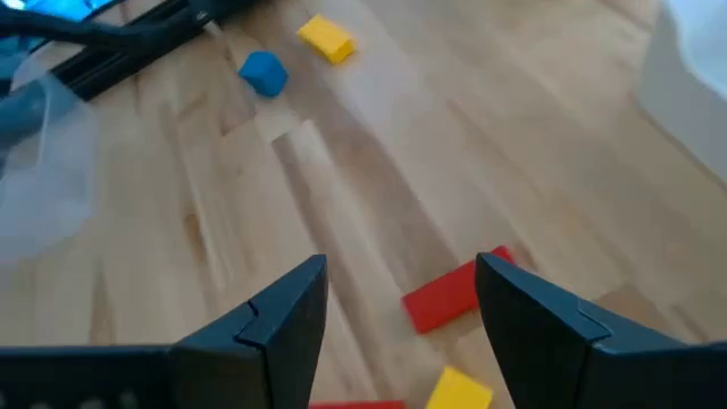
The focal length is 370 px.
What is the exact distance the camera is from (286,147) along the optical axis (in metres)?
0.341

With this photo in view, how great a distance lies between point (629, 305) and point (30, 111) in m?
0.618

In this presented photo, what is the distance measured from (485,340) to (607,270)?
0.288 ft

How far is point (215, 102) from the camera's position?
394mm

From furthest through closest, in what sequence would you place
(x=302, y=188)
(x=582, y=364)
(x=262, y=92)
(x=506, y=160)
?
(x=262, y=92)
(x=302, y=188)
(x=506, y=160)
(x=582, y=364)

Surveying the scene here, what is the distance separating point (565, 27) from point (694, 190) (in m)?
0.169

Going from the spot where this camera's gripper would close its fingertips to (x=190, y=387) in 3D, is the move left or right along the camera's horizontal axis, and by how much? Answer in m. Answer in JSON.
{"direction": "left", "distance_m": 0.030}

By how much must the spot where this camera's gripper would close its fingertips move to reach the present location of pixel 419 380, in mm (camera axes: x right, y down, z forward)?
(20, 92, 122)

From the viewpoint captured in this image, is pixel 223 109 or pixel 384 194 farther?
pixel 223 109

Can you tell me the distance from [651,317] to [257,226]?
0.282 m

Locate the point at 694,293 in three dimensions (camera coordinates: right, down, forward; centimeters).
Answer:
(18.9, 5.2, 21.3)

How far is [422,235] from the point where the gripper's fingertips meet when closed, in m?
0.164

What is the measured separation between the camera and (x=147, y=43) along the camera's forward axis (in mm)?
442

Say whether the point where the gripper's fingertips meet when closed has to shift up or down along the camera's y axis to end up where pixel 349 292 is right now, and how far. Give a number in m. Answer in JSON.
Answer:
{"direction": "down", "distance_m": 0.045}

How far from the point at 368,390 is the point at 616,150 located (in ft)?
0.779

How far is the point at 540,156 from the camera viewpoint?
10.74 inches

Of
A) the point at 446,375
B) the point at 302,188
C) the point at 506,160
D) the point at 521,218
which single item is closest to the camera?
the point at 446,375

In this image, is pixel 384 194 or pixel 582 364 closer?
pixel 582 364

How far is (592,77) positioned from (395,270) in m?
0.217

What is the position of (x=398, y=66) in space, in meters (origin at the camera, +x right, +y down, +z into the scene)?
(0.026, -0.131, 0.347)

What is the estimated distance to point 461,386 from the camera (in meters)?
0.210

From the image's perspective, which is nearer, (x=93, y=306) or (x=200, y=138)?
(x=93, y=306)

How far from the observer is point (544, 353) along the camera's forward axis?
0.233 feet

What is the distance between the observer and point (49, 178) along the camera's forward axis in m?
0.340

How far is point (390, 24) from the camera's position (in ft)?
1.228

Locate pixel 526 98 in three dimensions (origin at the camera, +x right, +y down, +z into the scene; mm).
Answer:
(125, -86, 296)

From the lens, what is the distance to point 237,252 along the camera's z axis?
12.01 inches
